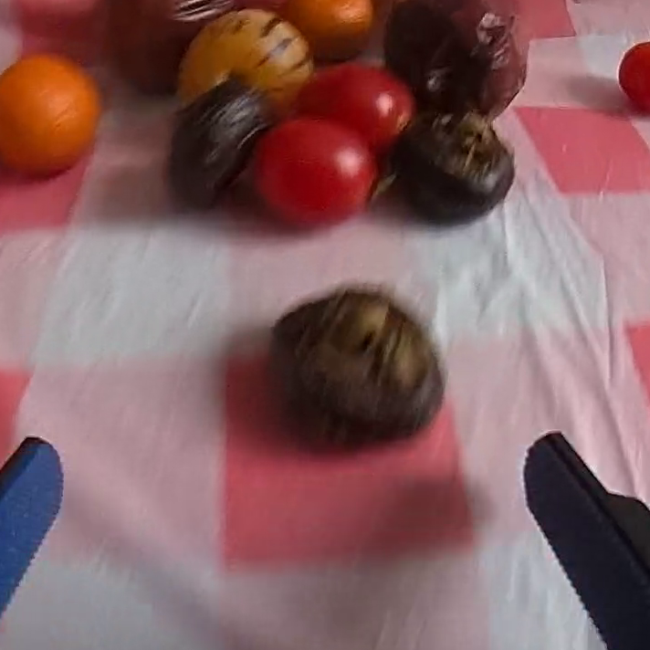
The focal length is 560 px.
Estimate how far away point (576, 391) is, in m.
0.135
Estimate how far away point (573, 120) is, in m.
0.211
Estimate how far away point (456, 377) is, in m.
0.141
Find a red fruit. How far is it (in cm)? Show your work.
Position in the image: (315, 172)
Edge pixels: (253, 158), (373, 188)
Span in pixels = √((373 − 253)² + (188 − 158)²) = 124 px
Real span ≈ 3.6 cm
Distance = focal length × real span ÷ span in pixels = 560 × 3.6 ÷ 124 = 16.3 cm
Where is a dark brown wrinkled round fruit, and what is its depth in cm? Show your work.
Position in the image: (355, 366)
Edge pixels: (282, 399), (430, 341)
Span in pixels = √((430 − 282)² + (399 − 341)²) = 159 px
Real span ≈ 3.6 cm
Distance = focal length × real span ÷ span in pixels = 560 × 3.6 ÷ 159 = 12.7 cm
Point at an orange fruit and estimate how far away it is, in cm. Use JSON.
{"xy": [41, 110], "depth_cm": 17.8}
